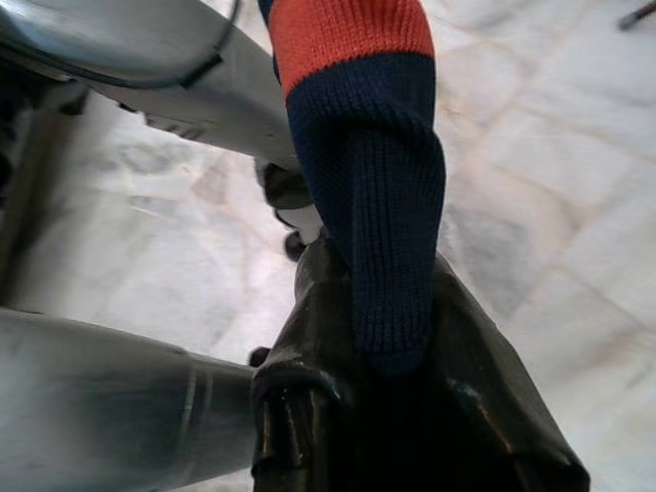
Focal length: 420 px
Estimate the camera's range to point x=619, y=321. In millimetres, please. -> 690 mm
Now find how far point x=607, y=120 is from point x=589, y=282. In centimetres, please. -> 34 cm
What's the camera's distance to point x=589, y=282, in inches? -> 28 in
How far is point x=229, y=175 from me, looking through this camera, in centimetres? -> 92 cm
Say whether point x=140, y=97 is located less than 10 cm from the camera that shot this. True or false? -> False
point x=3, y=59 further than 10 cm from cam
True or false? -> True
